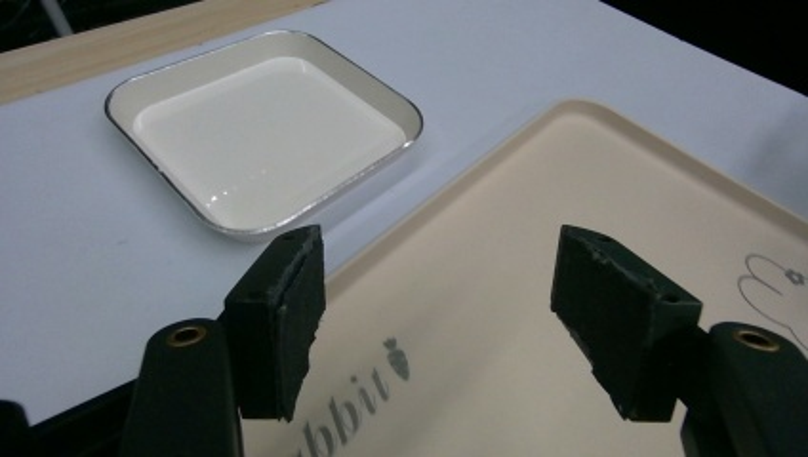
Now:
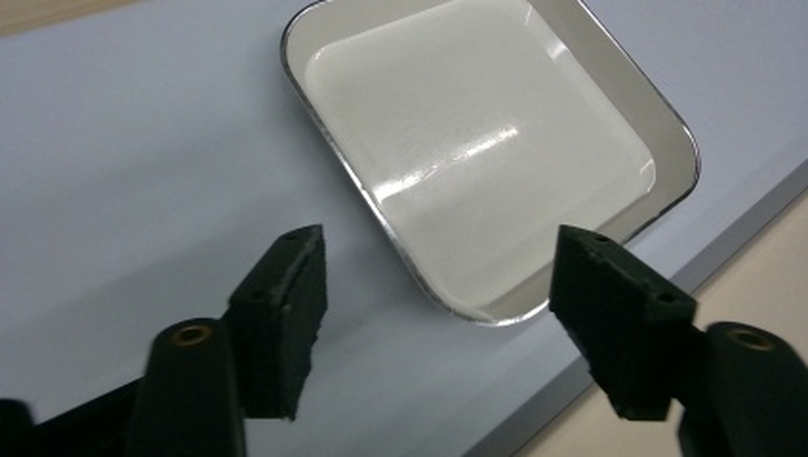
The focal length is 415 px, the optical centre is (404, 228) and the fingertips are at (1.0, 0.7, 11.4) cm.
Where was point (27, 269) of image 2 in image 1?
out of view
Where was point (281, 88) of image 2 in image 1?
[112, 133]
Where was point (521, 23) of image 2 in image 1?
[300, 72]
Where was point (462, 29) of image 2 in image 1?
[255, 82]
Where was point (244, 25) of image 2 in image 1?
[85, 103]
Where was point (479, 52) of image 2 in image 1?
[268, 93]
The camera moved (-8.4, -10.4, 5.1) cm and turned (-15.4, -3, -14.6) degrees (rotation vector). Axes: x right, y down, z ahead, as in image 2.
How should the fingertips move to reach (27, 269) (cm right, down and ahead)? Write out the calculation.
Same point in image 1: out of view, so can't triangulate
Depth by eye ≈ 13.9 cm
Right of the camera ≈ -12.8 cm
Down from the camera ≈ 1.4 cm
Offset = (right, down, depth) − fingertips = (-12.8, 1.4, 13.9) − (1.0, 0.7, 11.4) = (-13.8, 0.7, 2.5) cm
Is that point where the fingertips would close? no
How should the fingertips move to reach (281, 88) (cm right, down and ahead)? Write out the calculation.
Same point in image 1: (112, 133)
Lens distortion: small
With the camera's turn undone = (112, 133) rotated by (15.4, 3, 14.6) degrees = (159, -67)
Parallax in y = -67 − 88 = -155 px
Pixels from centre = -67 − 228 = -295 px
Depth = (focal length × move down − pixels from centre × move ahead) ÷ parallax = (415 × (-10.4) − (-295) × 5.1) ÷ (-155) = (-4316 − (-1504.5)) ÷ (-155) = -2811.5 ÷ (-155) = 18.1 cm
Right of the camera = (x − centre x) × depth ÷ focal length = (281 − 404) × 18.1 ÷ 415 = -5.4 cm
Down from the camera = (y − centre y) × depth ÷ focal length = (88 − 228) × 18.1 ÷ 415 = -6.1 cm
Offset = (right, down, depth) − fingertips = (-5.4, -6.1, 18.1) − (1.0, 0.7, 11.4) = (-6.4, -6.8, 6.7) cm
Is that point where the fingertips would close? no
